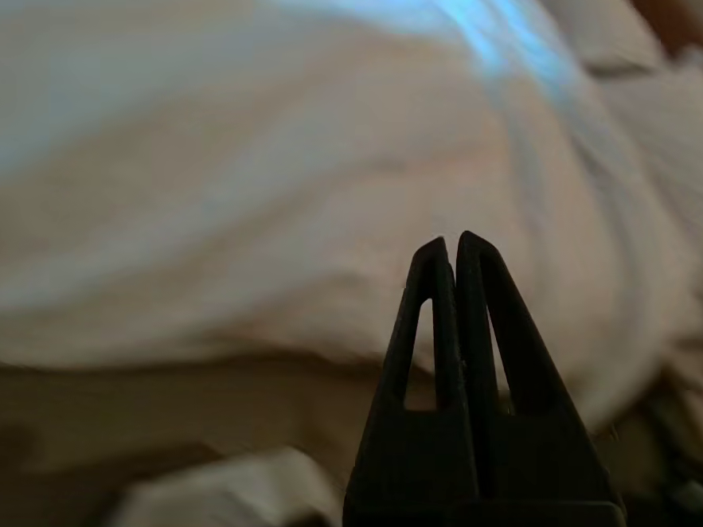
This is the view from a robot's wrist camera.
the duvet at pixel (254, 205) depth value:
0.478 m.
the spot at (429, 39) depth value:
0.888 m.
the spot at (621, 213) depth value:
0.990 m.
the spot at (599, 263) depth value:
0.932 m.
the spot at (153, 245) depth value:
0.438 m.
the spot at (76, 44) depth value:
0.411 m.
